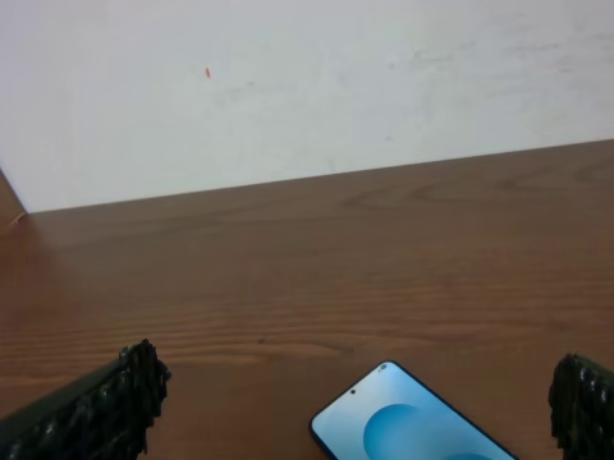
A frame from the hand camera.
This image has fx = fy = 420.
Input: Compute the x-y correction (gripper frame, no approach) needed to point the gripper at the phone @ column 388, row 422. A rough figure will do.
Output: 2 centimeters to the right; 15 centimeters down
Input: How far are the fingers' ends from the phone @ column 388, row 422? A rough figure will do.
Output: 18 centimeters
